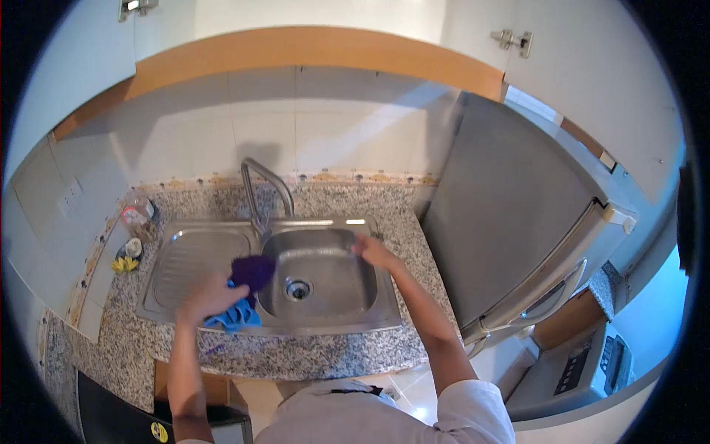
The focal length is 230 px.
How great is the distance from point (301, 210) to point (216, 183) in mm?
345

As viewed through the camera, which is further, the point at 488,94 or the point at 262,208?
the point at 262,208

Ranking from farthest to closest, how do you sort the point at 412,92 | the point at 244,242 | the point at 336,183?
the point at 336,183 → the point at 244,242 → the point at 412,92

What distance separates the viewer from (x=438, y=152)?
75.6 cm

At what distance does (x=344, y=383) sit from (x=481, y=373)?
4.435 feet

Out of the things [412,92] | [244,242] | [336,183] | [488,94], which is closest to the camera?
[488,94]

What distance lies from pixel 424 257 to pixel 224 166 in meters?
0.771

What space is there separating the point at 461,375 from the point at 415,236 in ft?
1.927

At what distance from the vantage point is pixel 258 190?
0.785 m

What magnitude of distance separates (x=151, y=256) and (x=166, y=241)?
8.9 cm

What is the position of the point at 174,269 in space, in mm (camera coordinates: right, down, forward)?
(-591, 175, 585)

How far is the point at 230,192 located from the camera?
2.502 feet

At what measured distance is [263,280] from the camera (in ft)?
1.233

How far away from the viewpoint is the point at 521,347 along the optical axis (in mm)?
1150

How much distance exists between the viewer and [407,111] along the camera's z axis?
632 millimetres

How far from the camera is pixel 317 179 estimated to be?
800 millimetres

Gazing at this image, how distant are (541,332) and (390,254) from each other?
174.6 cm

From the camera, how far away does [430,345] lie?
34.8 centimetres

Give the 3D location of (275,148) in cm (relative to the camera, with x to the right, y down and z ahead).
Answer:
(-23.7, -22.8, 68.6)

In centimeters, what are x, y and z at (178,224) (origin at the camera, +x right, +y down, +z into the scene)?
(-67.7, 2.5, 71.7)

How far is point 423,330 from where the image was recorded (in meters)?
0.371

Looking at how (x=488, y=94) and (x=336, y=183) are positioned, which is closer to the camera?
(x=488, y=94)
